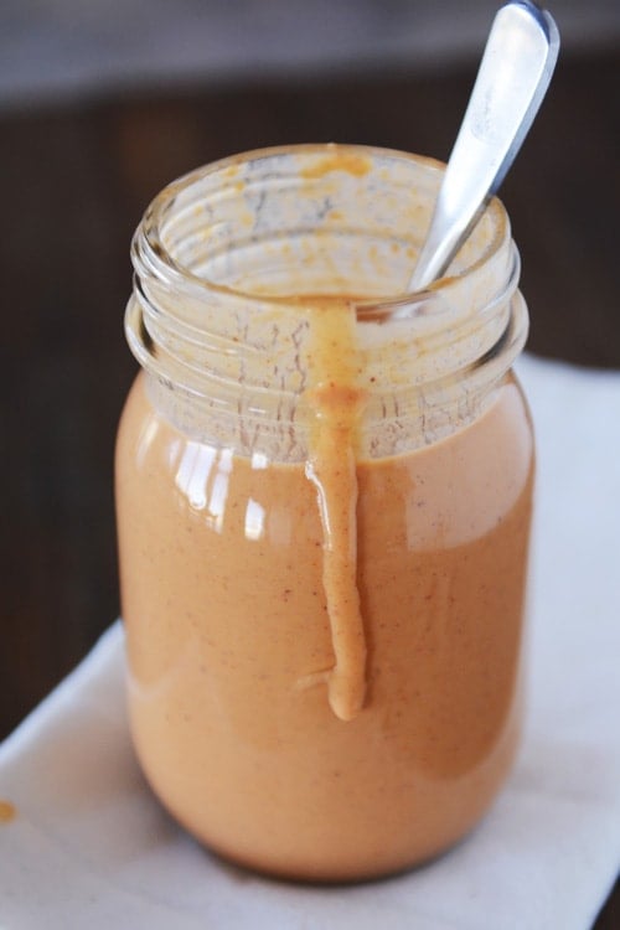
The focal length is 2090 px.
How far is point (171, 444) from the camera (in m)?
0.396
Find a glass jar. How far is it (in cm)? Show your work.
Location: (320, 512)
Edges: (310, 145), (335, 879)
Size in pixels = √((335 − 310)² + (879 − 145)²) = 734 px
Physical size ≈ 13.9 cm
Depth = focal length × physical size ÷ size in pixels = 2090 × 13.9 ÷ 734 = 39.6 cm
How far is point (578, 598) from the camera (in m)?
0.498
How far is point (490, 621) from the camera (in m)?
0.404
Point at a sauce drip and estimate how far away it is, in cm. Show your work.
Location: (337, 495)
Edges: (330, 298), (345, 718)
Size in pixels = √((345 − 330)² + (718 − 298)²) = 420 px
Physical size ≈ 7.6 cm
Depth = focal length × physical size ÷ size in pixels = 2090 × 7.6 ÷ 420 = 37.8 cm
